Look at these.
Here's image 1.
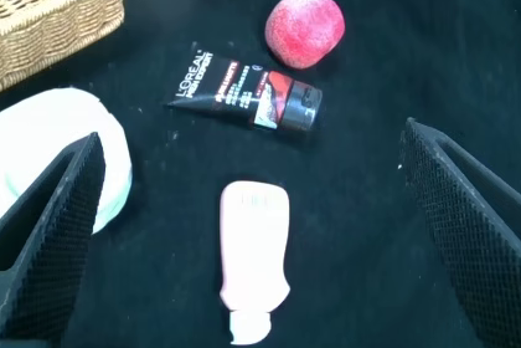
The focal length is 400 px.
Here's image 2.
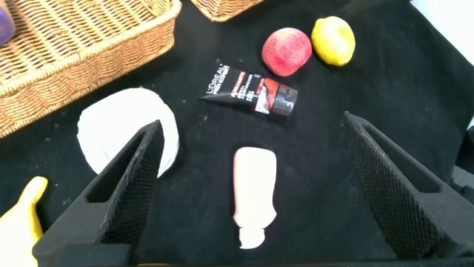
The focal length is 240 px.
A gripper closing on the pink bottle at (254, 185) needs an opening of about 1.9 inches.
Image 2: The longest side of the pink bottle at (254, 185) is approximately 4.5 inches.
